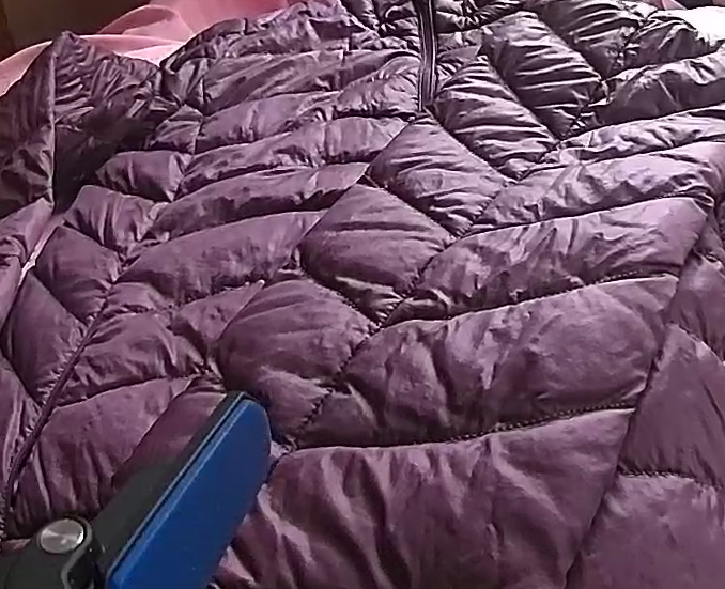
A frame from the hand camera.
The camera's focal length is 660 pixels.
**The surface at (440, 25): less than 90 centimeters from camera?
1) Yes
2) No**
1)

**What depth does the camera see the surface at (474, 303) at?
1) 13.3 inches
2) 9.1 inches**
2)

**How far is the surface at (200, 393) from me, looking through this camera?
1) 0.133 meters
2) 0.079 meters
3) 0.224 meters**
3)

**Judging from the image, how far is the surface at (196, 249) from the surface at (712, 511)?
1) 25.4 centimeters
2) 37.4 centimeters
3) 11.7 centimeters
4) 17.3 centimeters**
1)

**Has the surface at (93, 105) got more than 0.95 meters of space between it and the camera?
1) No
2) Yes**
1)

